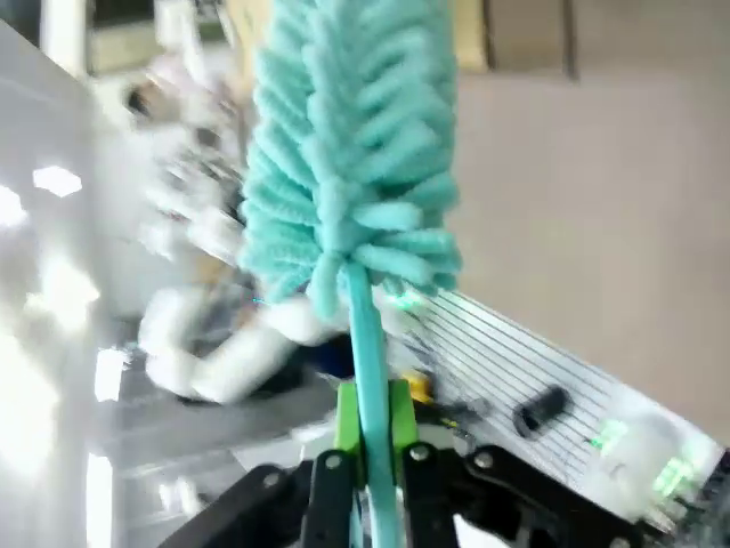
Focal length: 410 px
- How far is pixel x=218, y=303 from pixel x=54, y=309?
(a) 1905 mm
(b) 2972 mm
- b
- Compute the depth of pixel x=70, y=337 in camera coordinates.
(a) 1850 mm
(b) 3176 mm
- b
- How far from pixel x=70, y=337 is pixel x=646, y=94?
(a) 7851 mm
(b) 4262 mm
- b
